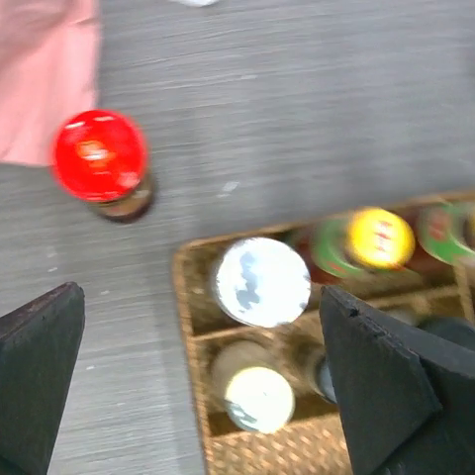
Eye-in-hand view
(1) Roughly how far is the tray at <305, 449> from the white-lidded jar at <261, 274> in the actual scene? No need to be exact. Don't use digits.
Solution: Twenty-four centimetres.
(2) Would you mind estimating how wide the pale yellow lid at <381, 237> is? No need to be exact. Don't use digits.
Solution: Four centimetres.
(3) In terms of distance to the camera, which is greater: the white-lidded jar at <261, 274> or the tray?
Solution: The tray.
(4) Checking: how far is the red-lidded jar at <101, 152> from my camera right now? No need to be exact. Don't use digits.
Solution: Thirty centimetres.
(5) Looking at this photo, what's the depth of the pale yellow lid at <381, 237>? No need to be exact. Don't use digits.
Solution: Twenty-four centimetres.
